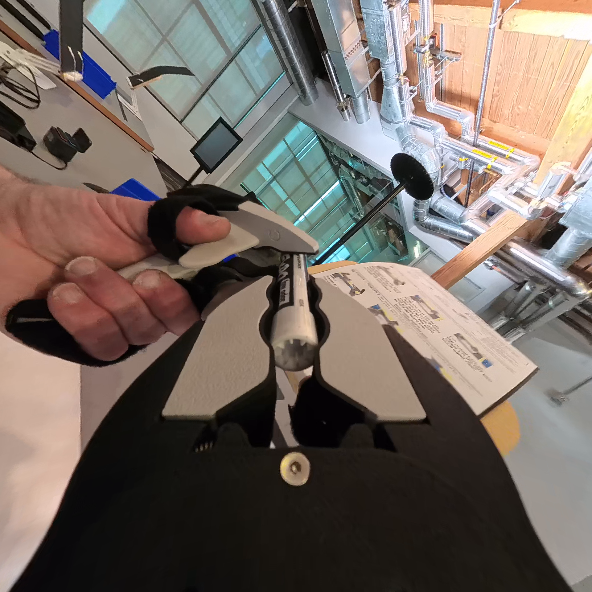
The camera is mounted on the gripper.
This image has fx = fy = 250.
Could you check which is nearer to the camera, the surface at (x=331, y=363) or the surface at (x=187, y=46)? Answer: The surface at (x=331, y=363).
Not the pixel distance, the real one: how far is the surface at (x=409, y=396) from the surface at (x=393, y=277)? Use millimetres. Spell it out. Answer: Four hundred thirty-one millimetres.
For this image, determine the depth of the surface at (x=409, y=396). Use millimetres. Spell it out. Answer: Sixty-eight millimetres.
camera to the surface at (x=393, y=277) distance pls
Use millimetres. Spell it out. Answer: Four hundred sixty-seven millimetres.
What's the distance from my viewpoint to the surface at (x=143, y=409)? Use millimetres. Spell it out. Answer: Sixty-four millimetres.
Depth to the surface at (x=114, y=16), please. Use millimetres. Spell it out. Answer: Three thousand two hundred millimetres.
Not the pixel distance, the real one: how far is the surface at (x=331, y=363) from the surface at (x=143, y=409)? Use millimetres. Spell it out. Answer: Fifty-three millimetres.
What is the depth value of the surface at (x=591, y=244)? Use millimetres. Spell it out. Answer: Two thousand thirty-four millimetres.
